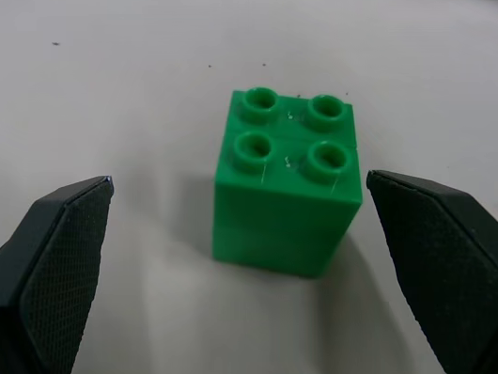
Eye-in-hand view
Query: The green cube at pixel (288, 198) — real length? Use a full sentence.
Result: In the real world, the longest dimension of the green cube at pixel (288, 198) is about 5.2 centimeters.
